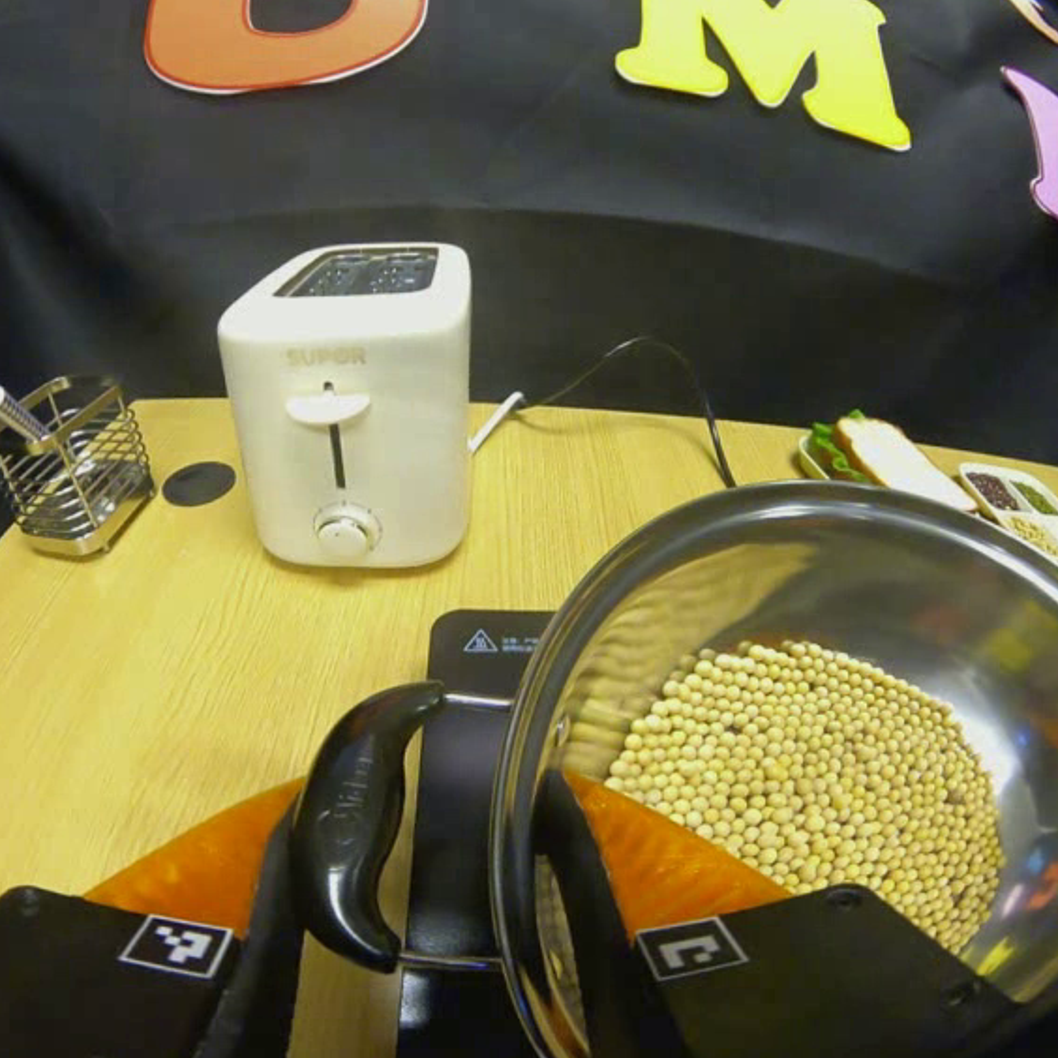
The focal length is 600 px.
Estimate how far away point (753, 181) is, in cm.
41.3
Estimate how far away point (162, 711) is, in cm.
23.6
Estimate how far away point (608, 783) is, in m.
0.178
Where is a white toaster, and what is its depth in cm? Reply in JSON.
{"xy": [347, 329], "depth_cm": 22.9}
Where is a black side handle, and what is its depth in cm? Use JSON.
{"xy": [347, 811], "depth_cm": 11.4}
